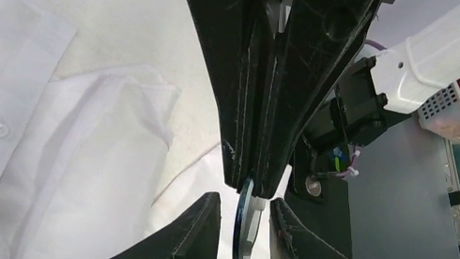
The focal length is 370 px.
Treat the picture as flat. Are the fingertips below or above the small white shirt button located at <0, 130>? below
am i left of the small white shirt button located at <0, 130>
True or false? false
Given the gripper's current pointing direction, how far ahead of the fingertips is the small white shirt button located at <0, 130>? 10.4 cm
